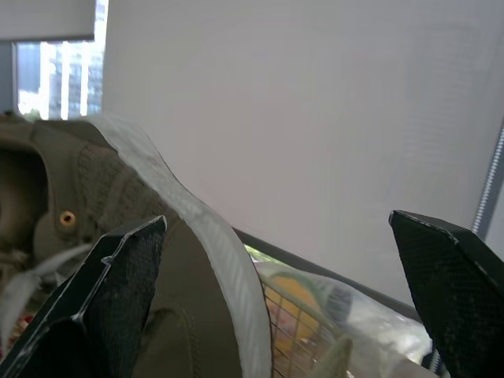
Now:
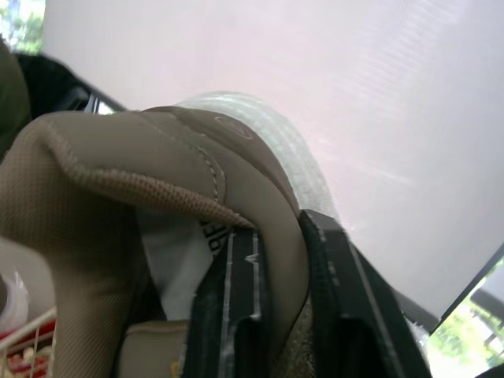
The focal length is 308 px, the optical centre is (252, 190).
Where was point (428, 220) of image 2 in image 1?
[383, 215]
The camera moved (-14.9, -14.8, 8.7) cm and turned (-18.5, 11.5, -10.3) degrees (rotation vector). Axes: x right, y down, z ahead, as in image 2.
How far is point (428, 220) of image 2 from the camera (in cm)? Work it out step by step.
Same point in image 1: (383, 215)
Lens distortion: small
Corrected for the turn = (383, 215) rotated by (18.5, -11.5, 10.3) degrees = (319, 133)
Shift in x = 319 - 428 = -109 px
Pixels from centre = 319 - 252 = 67 px
Depth = (focal length * move right - pixels from centre * move ahead) / shift = (308 * (-14.9) - 67 * 8.7) / (-109) = (-4589.2 - 582.9) / (-109) = -5172.1 / (-109) = 47.5 cm
